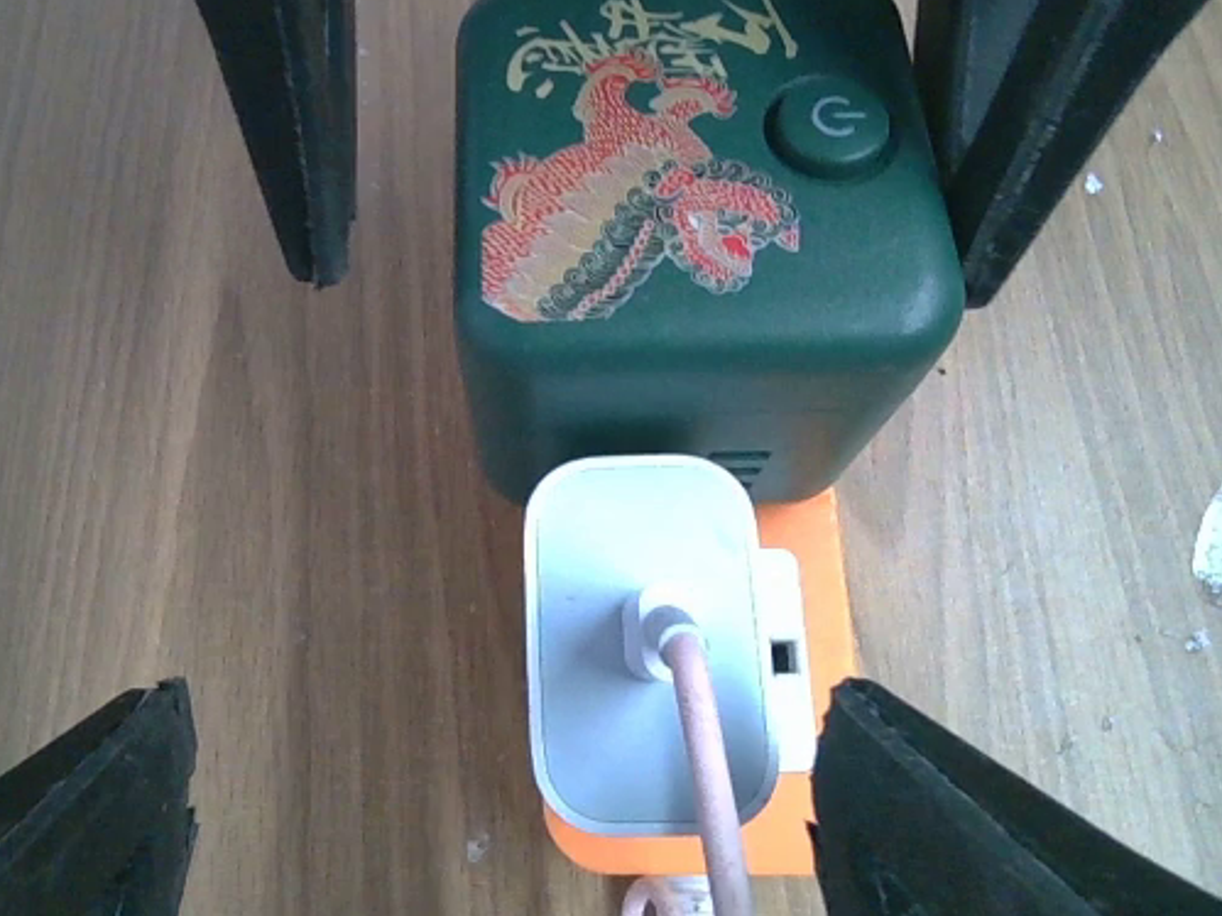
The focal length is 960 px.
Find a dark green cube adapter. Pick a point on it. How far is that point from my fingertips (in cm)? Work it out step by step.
Where the fingertips would meet: pixel (501, 746), depth ≈ 9.5 cm
Dark green cube adapter: pixel (706, 268), depth ≈ 10.4 cm
Forward = object depth - fingertip depth = 10.4 - 9.5 = 0.9 cm
Right of the fingertips ≈ 2.2 cm
Down from the fingertips ≈ -4.9 cm
Straight-line distance = √(forward² + right² + down²) = √(0.9² + 2.2² + (-4.9)²) = 5.4 cm
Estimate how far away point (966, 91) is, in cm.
10.9
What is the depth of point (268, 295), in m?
0.211
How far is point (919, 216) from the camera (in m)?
0.105
